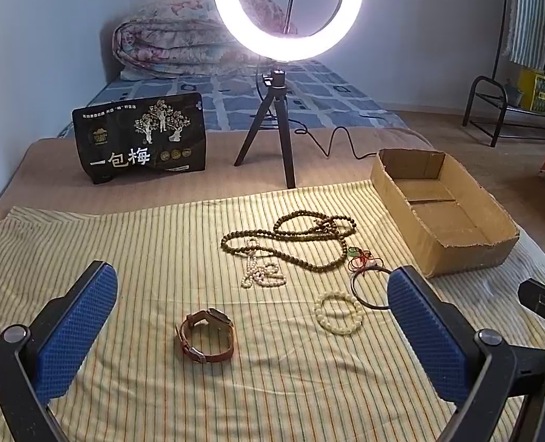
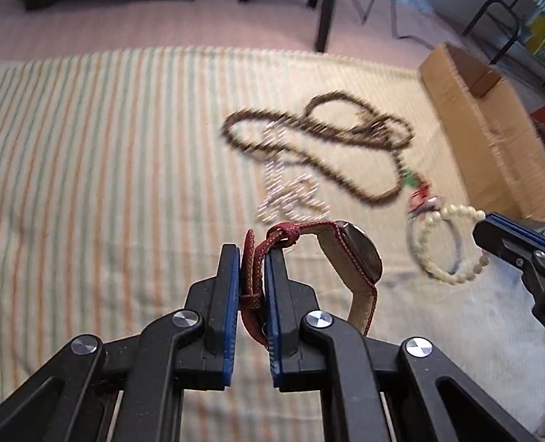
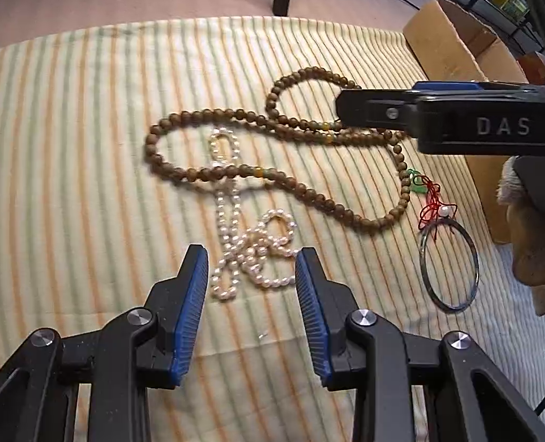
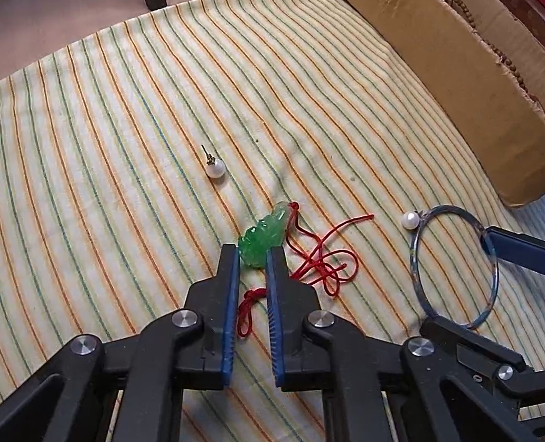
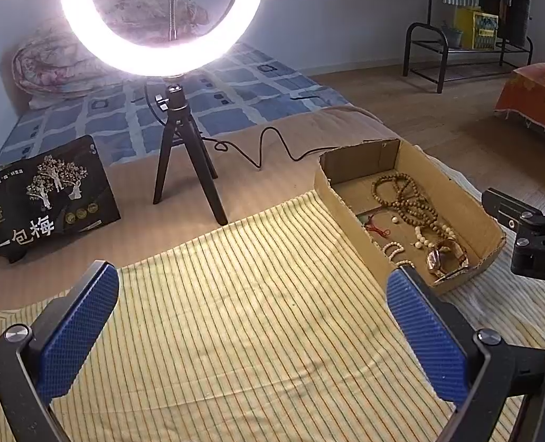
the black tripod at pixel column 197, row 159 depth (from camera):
438 mm
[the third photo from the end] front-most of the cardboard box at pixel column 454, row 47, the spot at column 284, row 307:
the spot at column 284, row 307
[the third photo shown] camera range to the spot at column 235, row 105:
185 mm
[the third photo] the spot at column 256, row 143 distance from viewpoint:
182 mm
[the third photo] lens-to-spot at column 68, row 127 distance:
141 mm
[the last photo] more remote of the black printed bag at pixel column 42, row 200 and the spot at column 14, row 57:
the spot at column 14, row 57
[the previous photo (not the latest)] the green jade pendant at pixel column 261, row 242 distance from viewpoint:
130 mm
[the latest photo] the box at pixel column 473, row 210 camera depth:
397 mm
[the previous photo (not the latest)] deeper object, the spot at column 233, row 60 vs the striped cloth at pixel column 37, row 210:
the spot at column 233, row 60
